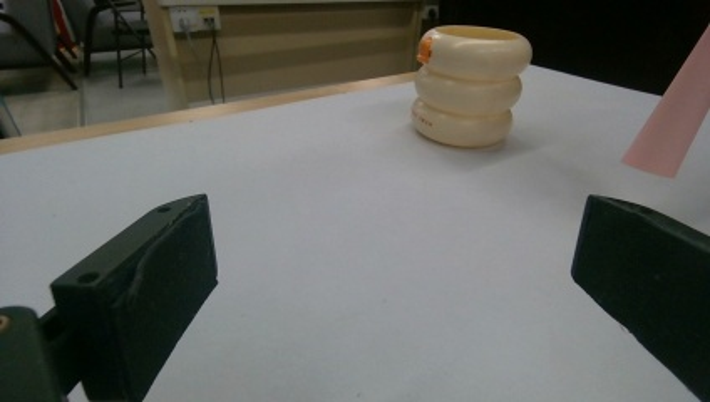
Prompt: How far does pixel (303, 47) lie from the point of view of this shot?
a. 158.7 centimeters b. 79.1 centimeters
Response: a.

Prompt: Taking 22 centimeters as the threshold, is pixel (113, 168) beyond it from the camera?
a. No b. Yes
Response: b.

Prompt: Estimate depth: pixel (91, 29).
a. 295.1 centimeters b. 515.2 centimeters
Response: a.

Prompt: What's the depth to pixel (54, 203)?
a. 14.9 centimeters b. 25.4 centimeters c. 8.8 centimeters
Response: b.

